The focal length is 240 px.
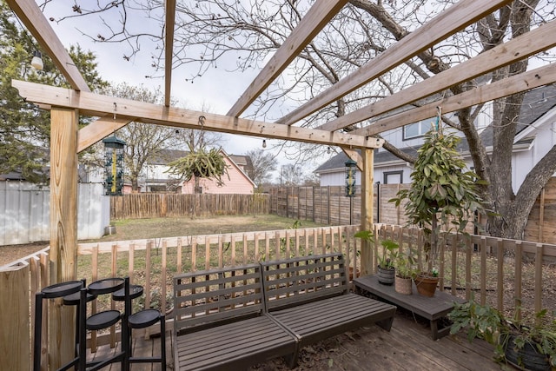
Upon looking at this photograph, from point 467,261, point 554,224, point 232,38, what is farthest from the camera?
point 554,224

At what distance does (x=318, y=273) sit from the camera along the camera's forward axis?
9.65 feet

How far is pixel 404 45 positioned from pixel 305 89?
3.37 m

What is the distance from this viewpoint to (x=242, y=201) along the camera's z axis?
15141 millimetres

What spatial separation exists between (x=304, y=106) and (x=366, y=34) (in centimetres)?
268

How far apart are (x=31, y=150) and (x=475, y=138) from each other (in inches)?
423

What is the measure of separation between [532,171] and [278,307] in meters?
6.03

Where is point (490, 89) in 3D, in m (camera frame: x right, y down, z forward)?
(2.17, -0.98, 2.48)

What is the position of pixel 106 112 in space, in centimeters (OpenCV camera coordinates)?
(-163, -69, 231)

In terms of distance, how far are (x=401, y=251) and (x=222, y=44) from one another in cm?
388

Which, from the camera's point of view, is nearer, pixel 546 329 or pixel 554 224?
pixel 546 329

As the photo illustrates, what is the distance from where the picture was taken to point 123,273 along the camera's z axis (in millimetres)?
4469

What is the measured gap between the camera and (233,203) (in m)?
14.9

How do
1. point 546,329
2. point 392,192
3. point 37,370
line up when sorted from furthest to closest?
point 392,192 → point 546,329 → point 37,370

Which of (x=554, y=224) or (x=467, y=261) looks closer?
(x=467, y=261)

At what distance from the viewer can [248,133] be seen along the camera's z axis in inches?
118

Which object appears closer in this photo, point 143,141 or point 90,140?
point 90,140

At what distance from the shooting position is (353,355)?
2.32m

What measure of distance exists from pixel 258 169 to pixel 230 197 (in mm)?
15504

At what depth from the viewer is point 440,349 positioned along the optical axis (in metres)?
2.39

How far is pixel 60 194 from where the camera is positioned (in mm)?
2107

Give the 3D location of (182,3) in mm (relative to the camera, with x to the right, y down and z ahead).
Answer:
(-1173, -2250, 3006)

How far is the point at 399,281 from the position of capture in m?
2.88
